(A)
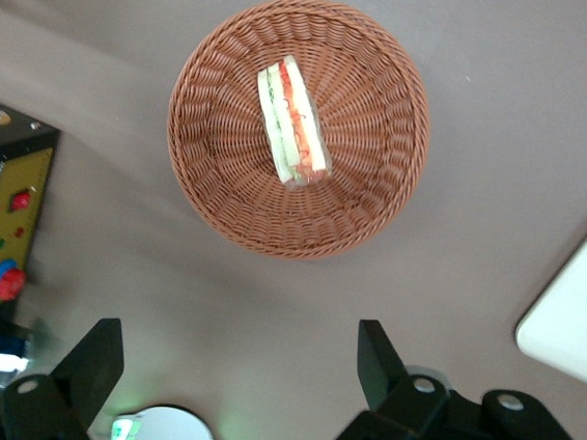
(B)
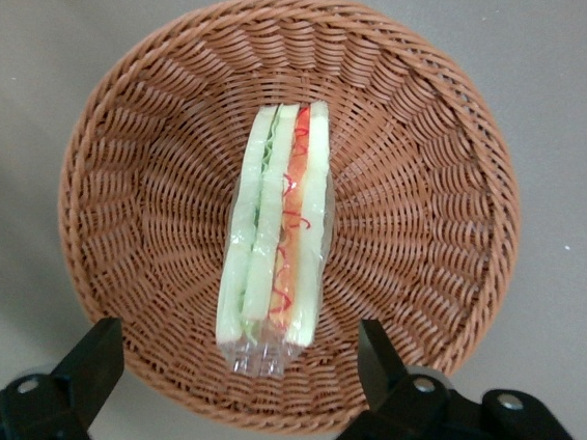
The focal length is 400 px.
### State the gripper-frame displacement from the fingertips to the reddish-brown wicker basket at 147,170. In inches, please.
3.2 left; 1.9 up; 5.8 forward

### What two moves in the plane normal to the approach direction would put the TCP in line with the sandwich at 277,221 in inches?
0.6 right; 1.2 up

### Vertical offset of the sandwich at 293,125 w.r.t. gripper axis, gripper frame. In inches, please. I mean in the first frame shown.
3.2 up

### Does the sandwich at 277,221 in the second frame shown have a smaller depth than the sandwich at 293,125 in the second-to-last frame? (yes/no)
yes

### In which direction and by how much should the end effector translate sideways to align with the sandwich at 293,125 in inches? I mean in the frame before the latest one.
1.3 right

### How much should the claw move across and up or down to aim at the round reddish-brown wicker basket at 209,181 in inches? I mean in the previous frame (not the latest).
2.6 left; 0.6 up

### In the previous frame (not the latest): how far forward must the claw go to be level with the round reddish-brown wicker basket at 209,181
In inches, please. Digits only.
13.7

